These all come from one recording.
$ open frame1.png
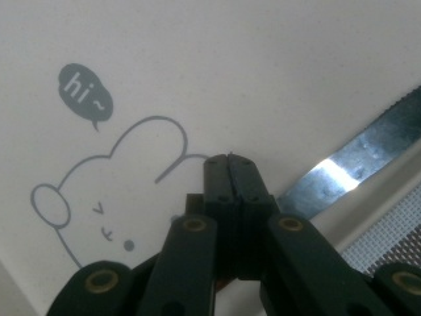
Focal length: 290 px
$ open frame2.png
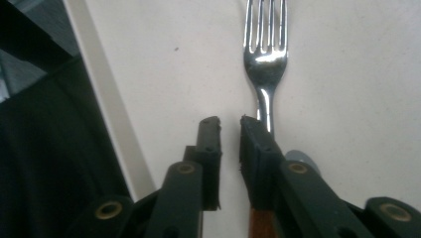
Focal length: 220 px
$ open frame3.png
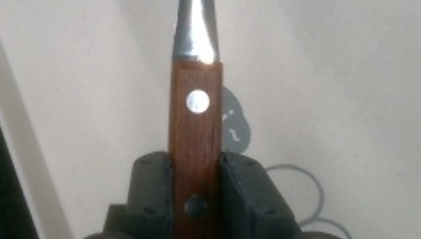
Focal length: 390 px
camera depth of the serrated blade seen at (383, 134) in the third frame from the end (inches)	4
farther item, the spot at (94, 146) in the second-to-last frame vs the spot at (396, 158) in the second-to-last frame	spot at (94, 146) in the second-to-last frame
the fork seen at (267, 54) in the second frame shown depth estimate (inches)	5
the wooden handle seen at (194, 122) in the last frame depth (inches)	4
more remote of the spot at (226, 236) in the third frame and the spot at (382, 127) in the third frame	spot at (382, 127) in the third frame
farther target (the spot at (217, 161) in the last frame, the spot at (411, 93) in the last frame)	spot at (411, 93) in the last frame
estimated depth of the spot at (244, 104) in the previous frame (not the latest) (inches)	5
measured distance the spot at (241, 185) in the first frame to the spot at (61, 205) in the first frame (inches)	3
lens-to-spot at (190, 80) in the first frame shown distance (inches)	5
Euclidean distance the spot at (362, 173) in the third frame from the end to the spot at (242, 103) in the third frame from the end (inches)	2
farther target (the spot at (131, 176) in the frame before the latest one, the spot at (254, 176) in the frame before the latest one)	spot at (131, 176) in the frame before the latest one
